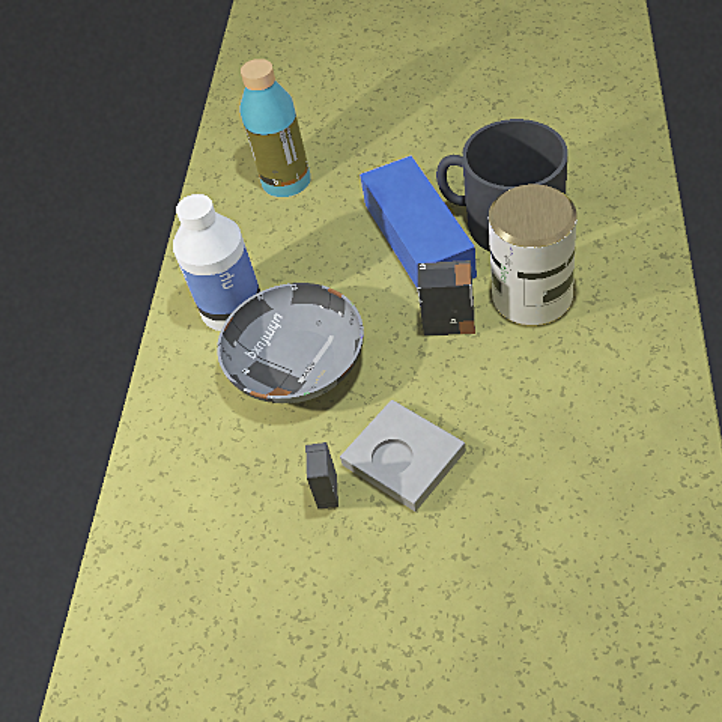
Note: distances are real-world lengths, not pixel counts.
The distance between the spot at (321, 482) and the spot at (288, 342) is 7 in.
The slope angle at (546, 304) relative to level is 90°.
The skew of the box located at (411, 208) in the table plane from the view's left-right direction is 68°.
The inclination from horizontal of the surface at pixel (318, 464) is 1°.
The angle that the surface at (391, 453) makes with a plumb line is 90°.
